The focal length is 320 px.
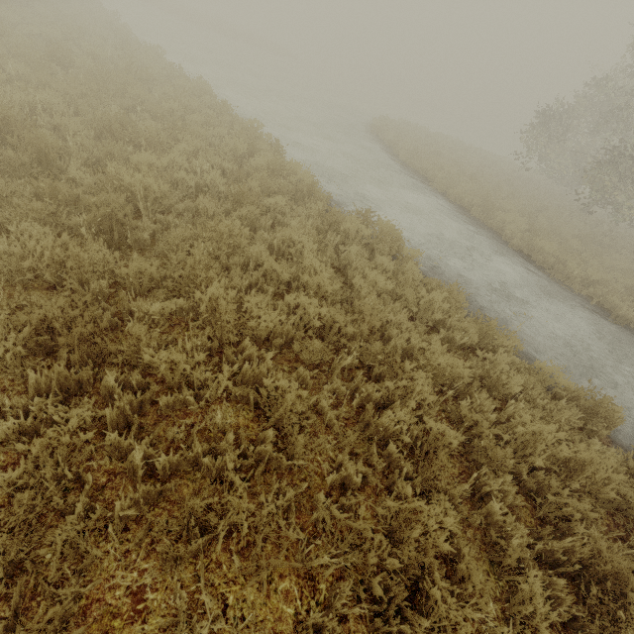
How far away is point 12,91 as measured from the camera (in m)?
6.48

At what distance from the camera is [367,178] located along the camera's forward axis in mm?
12500

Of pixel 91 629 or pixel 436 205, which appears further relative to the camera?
pixel 436 205

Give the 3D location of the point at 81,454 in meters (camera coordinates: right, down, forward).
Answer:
(-1.94, 1.13, 2.62)

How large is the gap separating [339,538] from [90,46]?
1588cm

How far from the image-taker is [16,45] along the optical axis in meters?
8.76

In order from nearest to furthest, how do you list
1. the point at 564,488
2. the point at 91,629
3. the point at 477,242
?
the point at 91,629, the point at 564,488, the point at 477,242

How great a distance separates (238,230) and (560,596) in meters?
5.60

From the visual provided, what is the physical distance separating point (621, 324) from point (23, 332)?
43.6 feet

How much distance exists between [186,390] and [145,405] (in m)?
0.42

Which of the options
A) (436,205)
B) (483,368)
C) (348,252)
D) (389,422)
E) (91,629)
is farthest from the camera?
(436,205)

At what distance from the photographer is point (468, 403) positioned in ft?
13.9

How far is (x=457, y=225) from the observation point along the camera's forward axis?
38.0 ft

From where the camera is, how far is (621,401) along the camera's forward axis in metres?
6.29

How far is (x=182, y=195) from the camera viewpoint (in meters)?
6.48

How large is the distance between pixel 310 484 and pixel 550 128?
22363 mm

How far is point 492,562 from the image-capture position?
315cm

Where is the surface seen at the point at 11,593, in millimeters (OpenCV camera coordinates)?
(-1958, 1774, 2031)

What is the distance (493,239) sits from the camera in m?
11.6

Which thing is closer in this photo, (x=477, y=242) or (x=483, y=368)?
(x=483, y=368)

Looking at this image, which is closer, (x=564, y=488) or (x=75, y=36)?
(x=564, y=488)

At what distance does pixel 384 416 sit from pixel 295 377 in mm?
1111

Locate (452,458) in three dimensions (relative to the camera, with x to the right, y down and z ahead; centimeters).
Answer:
(166, 174, 390)
